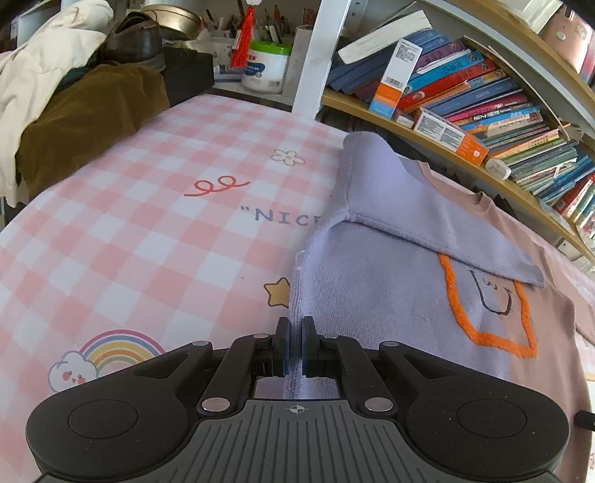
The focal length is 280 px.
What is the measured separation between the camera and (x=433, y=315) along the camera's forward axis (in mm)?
192

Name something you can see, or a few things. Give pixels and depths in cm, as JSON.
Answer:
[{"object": "pink checked counter", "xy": [149, 242], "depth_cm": 18.7}]

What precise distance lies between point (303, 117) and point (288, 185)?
8.18 inches

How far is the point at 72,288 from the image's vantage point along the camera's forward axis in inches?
5.67

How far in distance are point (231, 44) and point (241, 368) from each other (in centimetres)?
65.7

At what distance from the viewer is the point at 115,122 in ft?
0.784

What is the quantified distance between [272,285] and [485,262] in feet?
0.771

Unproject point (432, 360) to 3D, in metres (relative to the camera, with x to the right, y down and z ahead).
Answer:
(0.043, 0.034, 0.078)

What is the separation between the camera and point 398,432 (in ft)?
0.159

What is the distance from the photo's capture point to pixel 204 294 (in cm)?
17.2

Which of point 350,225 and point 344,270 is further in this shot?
point 350,225

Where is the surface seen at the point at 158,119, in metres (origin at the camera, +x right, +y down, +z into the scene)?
(-0.194, -0.190, 0.318)

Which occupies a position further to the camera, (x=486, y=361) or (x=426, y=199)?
(x=426, y=199)

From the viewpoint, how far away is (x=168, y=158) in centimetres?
26.1

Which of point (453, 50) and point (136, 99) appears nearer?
point (136, 99)

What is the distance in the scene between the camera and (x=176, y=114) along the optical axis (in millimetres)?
339

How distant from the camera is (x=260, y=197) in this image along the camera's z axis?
0.823 feet

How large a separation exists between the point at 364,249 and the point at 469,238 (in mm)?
155
